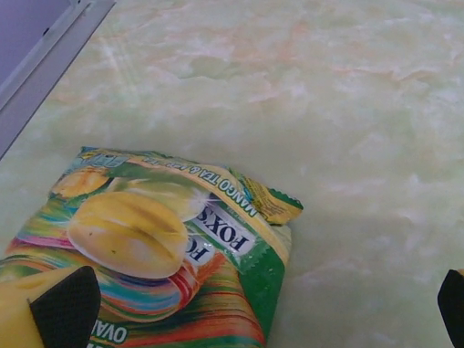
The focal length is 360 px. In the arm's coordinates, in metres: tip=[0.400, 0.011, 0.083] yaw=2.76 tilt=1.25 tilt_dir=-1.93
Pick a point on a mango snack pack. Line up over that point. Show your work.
Mango snack pack: pixel (148, 243)
Going straight down, the gripper lands at: (281, 336)
Gap right in the picture: about -0.053 m
Gap up in the picture: about 0.027 m
Picture right, in the arm's axes = (cos(yaw), sin(yaw)) = (cos(2.76), sin(2.76)) = (-0.928, 0.372)
Picture up, in the arm's axes = (-sin(yaw), cos(yaw)) = (-0.372, -0.928)
Move = gap right * picture right + gap up * picture up = -0.053 * (-0.928, 0.372) + 0.027 * (-0.372, -0.928) = (0.039, -0.045) m
Goal = tip + move = (0.400, 0.011) + (0.039, -0.045) = (0.439, -0.034) m
Length of the move = sqrt(0.039^2 + (-0.045)^2) = 0.060 m
Already lined up (within 0.02 m)? 0.060 >= 0.02, so no
